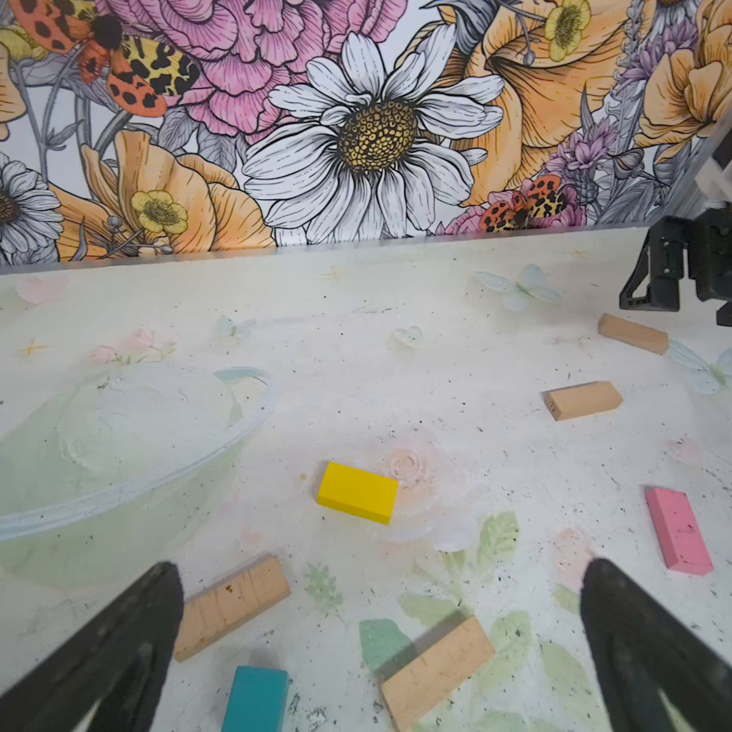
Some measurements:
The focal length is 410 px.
Operator: Which direction, right or left, would the pink block at (678, 531) travel in this view if relocated farther from the gripper on the same side?
Robot: right
Operator: Pushing it away from the image centre, which direction does the tan bar go: right or left?
Robot: left
Operator: With x increasing rightward in the image, would sorting the list [the pink block at (678, 531), the tan bar] by descending x leave it unchanged?
Robot: yes
Operator: To get the teal block at (254, 697) farther from the gripper, should someone slide it left or right in the camera image?
Robot: left
